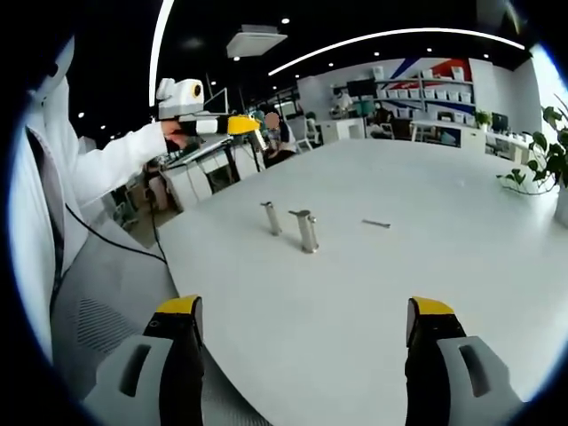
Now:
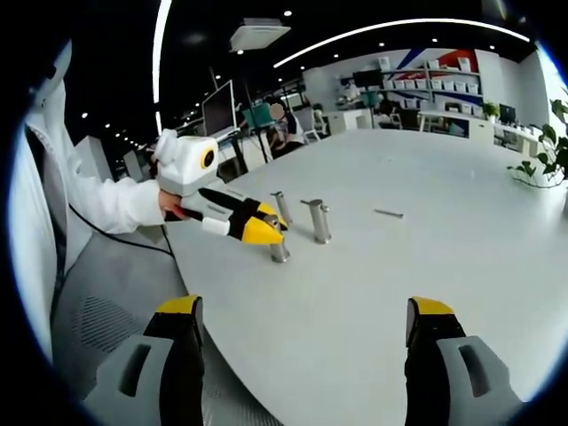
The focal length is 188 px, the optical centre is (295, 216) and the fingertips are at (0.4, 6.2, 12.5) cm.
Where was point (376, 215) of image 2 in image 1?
[364, 225]
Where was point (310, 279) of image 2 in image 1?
[298, 286]
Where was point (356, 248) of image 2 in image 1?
[343, 257]
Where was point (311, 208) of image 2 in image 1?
[298, 218]
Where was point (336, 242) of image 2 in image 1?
[325, 252]
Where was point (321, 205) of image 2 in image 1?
[309, 216]
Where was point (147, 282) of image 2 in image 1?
[140, 286]
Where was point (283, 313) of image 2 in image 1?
[273, 318]
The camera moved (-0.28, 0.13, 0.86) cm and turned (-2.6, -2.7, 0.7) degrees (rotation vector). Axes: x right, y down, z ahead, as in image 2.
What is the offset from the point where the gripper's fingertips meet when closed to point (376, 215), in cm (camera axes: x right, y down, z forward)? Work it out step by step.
In image 1: (364, 225)
Lens distortion: small
Corrected for the turn = (364, 225) rotated by (2.6, 2.7, -0.7) degrees = (374, 216)
Shift in x = 374 − 376 = -2 px, too small to triangulate
Depth by eye ≈ 29.7 cm
Right of the camera ≈ 13.7 cm
Down from the camera ≈ -0.3 cm
From the fingertips = (right, down, depth) − fingertips = (13.7, -0.3, 29.7) − (0.4, 6.2, 12.5) = (13.3, -6.5, 17.2) cm
Would closing now pinch that exact spot? no
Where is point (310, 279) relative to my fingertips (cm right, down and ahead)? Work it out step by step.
In image 1: (298, 286)
Lens distortion: small
Corrected for the turn = (298, 286) rotated by (2.6, 2.7, -0.7) degrees = (308, 276)
Shift in y = 276 − 279 = -3 px, too small to triangulate
Depth by eye ≈ 22.2 cm
Right of the camera ≈ 1.9 cm
Down from the camera ≈ 7.7 cm
From the fingertips = (right, down, depth) − fingertips = (1.9, 7.7, 22.2) − (0.4, 6.2, 12.5) = (1.5, 1.5, 9.7) cm
Would closing now pinch that exact spot? no
